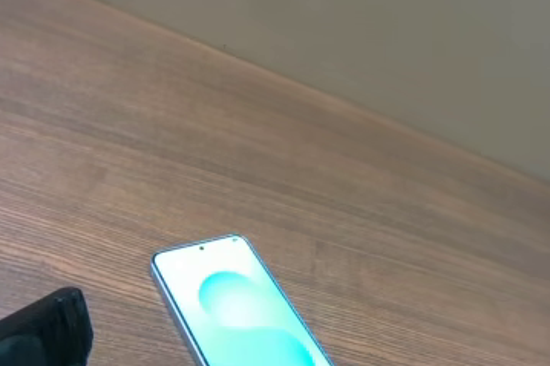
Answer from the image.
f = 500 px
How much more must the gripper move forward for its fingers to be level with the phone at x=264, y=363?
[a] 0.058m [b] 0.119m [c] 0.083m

b

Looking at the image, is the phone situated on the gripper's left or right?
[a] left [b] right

a

